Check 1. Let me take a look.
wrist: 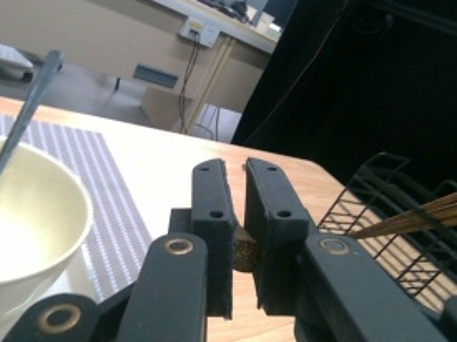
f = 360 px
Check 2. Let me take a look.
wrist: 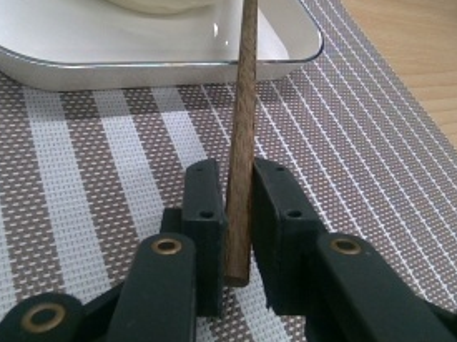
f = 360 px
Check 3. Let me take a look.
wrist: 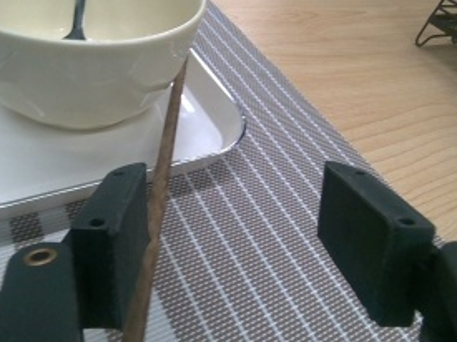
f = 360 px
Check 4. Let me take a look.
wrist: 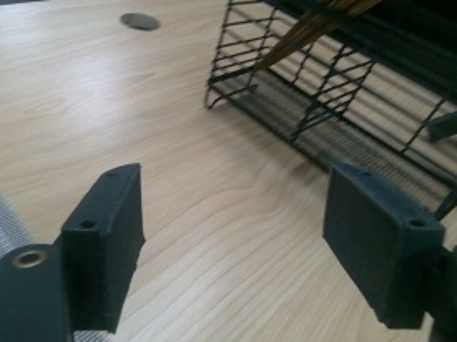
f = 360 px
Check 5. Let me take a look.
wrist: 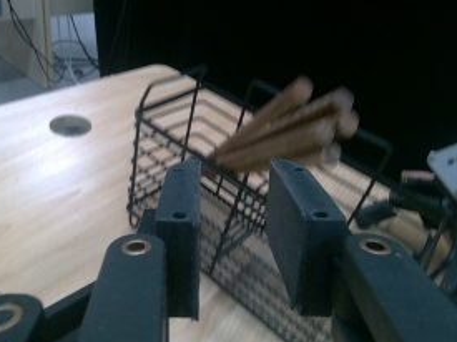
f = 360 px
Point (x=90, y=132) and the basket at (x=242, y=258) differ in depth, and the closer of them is the basket at (x=242, y=258).
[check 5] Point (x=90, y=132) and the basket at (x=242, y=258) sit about 241 mm from each other.
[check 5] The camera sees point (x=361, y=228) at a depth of 394 mm.
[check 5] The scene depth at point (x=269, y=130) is 166 mm.
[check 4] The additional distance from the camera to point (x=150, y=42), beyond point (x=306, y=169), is 91 mm.
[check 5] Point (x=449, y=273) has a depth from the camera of 299 mm.
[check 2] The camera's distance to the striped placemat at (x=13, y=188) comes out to 97 mm.
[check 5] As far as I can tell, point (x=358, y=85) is 1186 mm from the camera.
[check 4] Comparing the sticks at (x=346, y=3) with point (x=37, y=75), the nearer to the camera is the sticks at (x=346, y=3).
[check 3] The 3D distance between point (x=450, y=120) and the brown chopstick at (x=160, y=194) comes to 261 mm.
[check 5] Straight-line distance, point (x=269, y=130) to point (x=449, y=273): 228 mm.
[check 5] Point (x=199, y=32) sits 1499 mm from the camera.
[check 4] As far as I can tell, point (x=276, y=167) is 303 mm from the camera.
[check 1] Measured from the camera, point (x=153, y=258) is 65 mm away.
